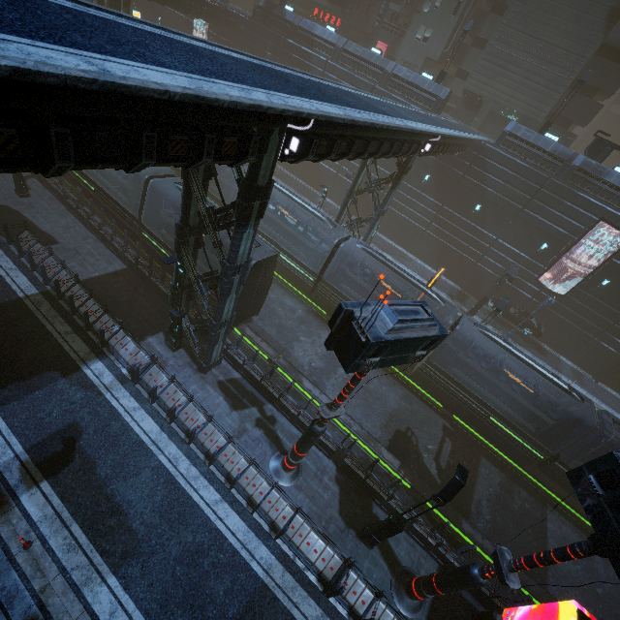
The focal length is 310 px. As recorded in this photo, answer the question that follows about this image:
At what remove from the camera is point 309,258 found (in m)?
23.3

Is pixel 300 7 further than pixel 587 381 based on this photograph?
Yes

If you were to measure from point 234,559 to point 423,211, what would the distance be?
31.8 m

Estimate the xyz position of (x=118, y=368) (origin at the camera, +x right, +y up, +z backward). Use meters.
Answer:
(-8.46, -2.59, -13.70)

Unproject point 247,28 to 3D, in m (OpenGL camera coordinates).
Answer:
(-7.11, 32.03, -35.28)

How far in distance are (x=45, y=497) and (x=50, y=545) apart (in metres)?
1.45

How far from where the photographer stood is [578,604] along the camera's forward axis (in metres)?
14.7

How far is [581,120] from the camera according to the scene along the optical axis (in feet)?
108

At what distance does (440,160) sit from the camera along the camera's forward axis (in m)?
29.6

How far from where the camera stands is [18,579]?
28.1ft

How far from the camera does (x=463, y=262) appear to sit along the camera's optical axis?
104ft

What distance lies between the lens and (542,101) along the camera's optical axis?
32.0 m

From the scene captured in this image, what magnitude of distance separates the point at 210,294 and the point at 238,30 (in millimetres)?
36579

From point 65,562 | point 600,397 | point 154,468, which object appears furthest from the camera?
point 600,397

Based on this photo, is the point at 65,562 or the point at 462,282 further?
the point at 462,282

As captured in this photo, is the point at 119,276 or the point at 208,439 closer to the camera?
the point at 208,439

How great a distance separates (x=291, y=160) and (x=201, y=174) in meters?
3.36

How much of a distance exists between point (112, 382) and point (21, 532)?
17.5 feet

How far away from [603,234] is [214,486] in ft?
109

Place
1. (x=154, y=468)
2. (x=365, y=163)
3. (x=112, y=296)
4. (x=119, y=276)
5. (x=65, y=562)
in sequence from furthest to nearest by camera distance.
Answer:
(x=365, y=163), (x=119, y=276), (x=112, y=296), (x=154, y=468), (x=65, y=562)

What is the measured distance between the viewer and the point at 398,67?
29250 mm

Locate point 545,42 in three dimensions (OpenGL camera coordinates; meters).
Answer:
(23.04, 26.16, -30.28)

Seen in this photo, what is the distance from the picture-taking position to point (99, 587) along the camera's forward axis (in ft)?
29.5
